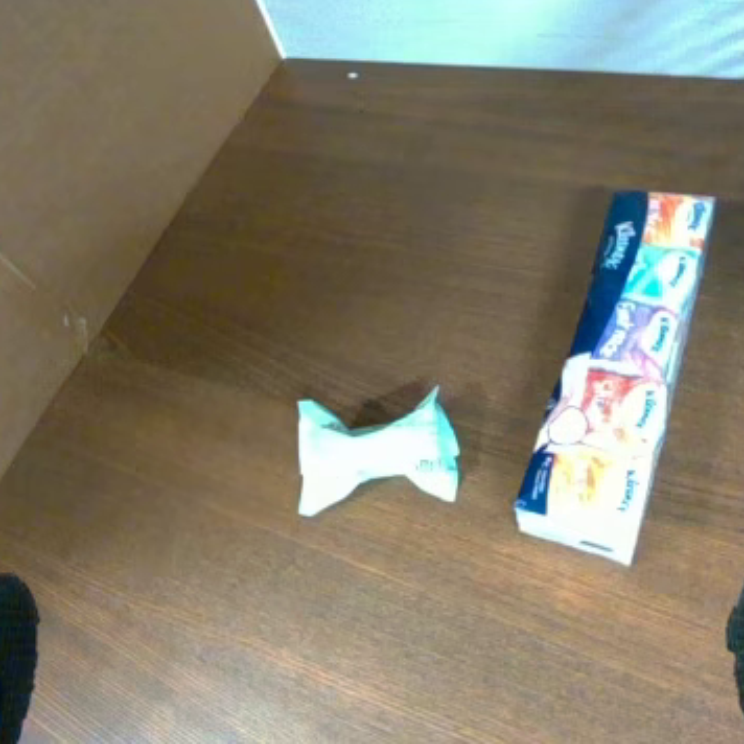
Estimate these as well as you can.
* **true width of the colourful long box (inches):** 2.6
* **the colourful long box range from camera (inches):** 16.0
